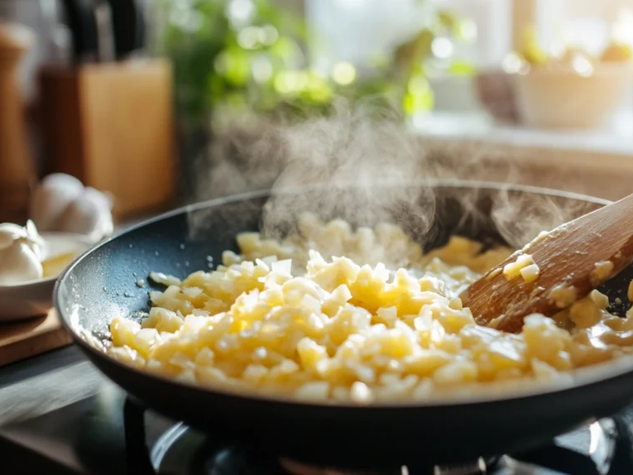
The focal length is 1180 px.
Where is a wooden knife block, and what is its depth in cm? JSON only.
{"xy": [112, 129], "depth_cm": 111.8}
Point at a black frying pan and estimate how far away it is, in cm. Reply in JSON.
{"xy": [410, 421], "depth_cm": 49.0}
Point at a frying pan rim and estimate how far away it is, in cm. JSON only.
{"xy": [434, 403], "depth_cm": 48.9}
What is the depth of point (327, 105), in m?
1.112
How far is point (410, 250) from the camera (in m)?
0.731
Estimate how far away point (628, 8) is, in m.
1.103
